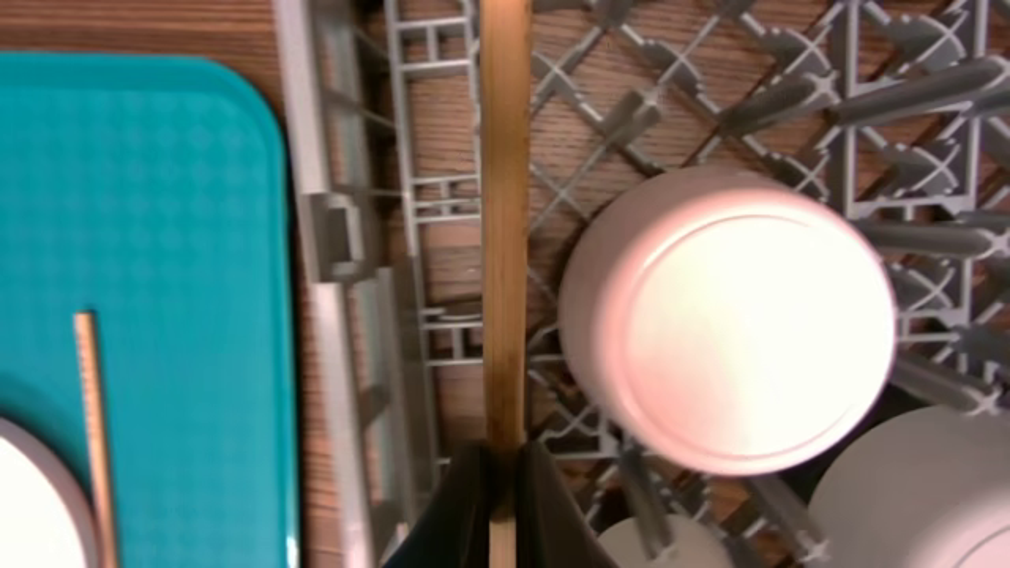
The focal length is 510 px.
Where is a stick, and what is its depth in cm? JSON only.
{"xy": [86, 333], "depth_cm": 28.2}
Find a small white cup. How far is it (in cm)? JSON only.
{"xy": [728, 298], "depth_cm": 16.4}
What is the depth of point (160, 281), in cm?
27.8
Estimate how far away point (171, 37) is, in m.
0.261
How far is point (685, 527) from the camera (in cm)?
23.2
